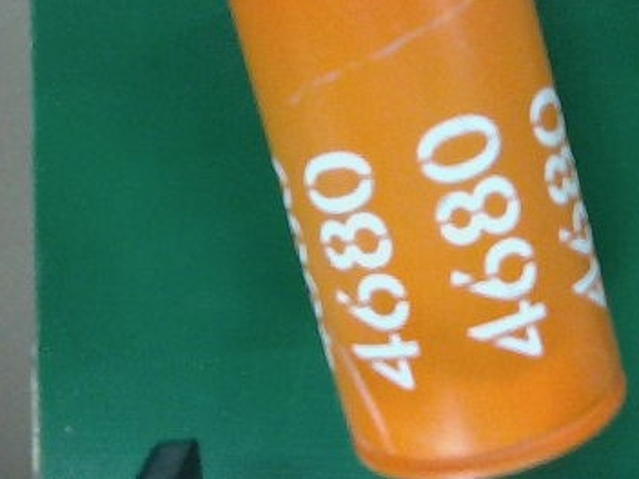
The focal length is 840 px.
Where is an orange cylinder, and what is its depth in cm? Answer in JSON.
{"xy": [422, 178], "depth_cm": 11.9}
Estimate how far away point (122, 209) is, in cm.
16.0
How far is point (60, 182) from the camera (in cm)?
15.9
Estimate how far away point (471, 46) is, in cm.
11.9
